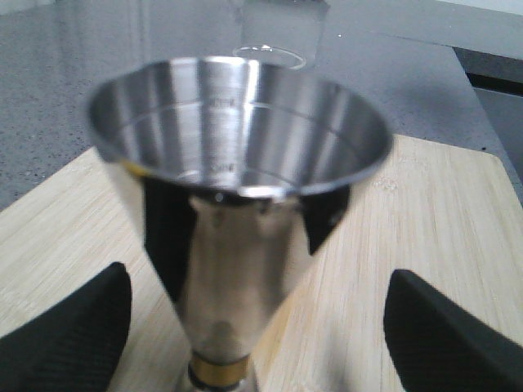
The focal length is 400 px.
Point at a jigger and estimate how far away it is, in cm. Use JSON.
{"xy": [234, 155], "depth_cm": 11.8}
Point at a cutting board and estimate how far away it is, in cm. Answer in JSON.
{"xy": [438, 214], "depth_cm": 24.8}
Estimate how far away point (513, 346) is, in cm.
7.9
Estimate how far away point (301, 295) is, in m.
0.182
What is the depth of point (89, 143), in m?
0.301
